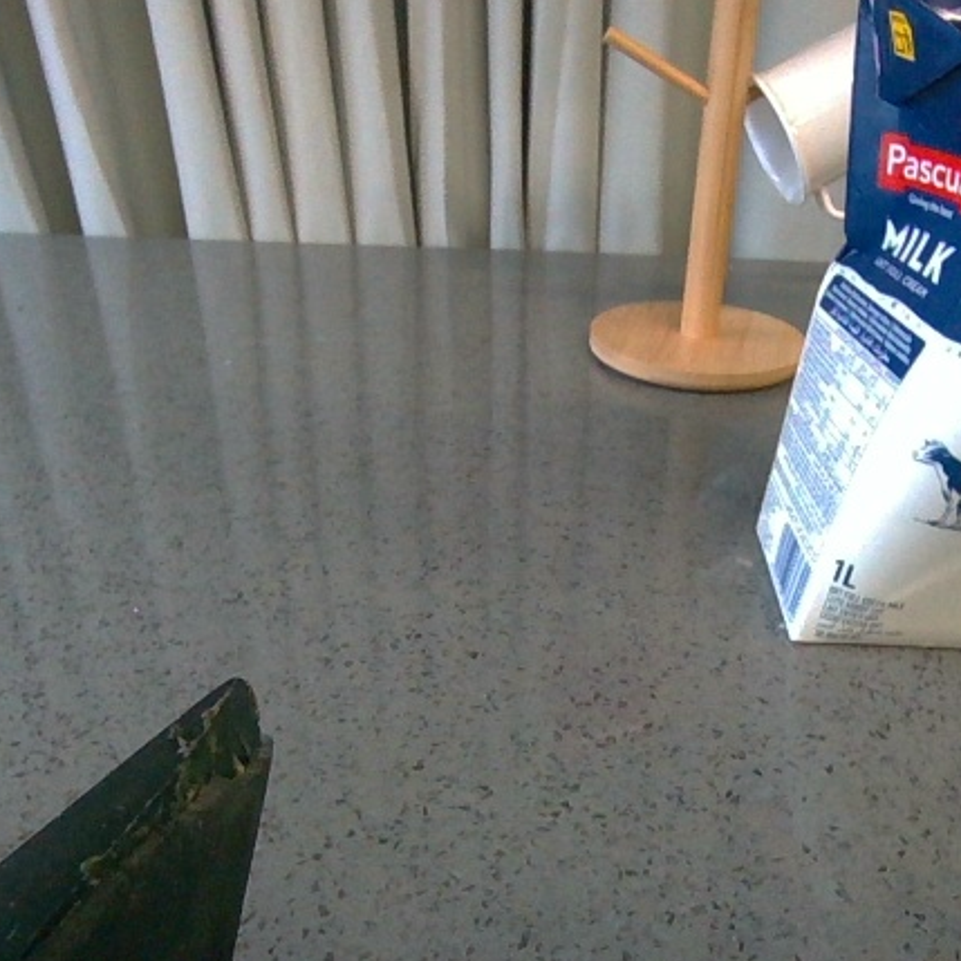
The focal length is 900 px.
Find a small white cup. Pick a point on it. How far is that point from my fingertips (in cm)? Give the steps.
Where the fingertips would meet: at (615, 692), depth ≈ 10.2 cm
Small white cup: at (798, 122), depth ≈ 43.5 cm
Ahead = object depth − fingertip depth = 43.5 − 10.2 = 33.3 cm
Right of the fingertips ≈ 11.9 cm
Down from the fingertips ≈ -20.8 cm
Total distance = √(ahead² + right² + down²) = √(33.3² + 11.9² + (-20.8)²) = 41.0 cm
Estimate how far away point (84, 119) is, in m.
0.675
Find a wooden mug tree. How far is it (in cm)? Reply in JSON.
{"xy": [695, 343], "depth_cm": 51.0}
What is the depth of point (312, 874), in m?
0.208
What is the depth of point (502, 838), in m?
0.220
